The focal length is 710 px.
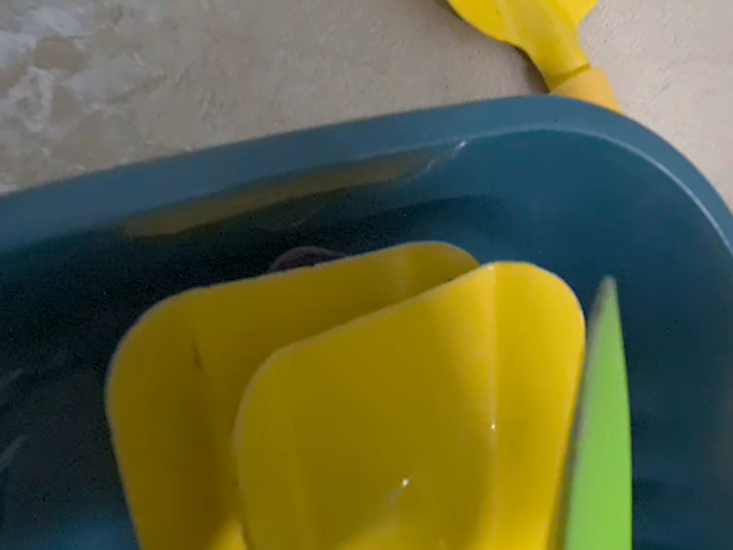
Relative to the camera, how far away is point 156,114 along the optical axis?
6.14 inches

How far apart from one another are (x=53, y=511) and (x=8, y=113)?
0.068 metres

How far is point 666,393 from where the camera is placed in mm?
148

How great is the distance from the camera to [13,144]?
14.8cm

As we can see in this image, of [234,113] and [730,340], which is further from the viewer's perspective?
[234,113]

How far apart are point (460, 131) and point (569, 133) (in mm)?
20

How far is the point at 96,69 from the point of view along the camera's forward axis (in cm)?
15.4

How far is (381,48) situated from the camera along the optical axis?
0.172m

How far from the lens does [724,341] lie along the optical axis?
0.426 feet

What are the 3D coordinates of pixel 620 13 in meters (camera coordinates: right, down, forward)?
(0.075, -0.073, 0.198)

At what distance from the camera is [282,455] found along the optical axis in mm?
112

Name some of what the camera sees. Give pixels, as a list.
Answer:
- green shovel (598,477)

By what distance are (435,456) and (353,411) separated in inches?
0.62

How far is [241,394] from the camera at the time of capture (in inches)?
4.70

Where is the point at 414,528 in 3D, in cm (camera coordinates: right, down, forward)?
(0.8, 3.8, 11.6)

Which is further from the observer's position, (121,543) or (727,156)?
(727,156)

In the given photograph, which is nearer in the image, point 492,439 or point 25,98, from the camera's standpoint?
point 492,439
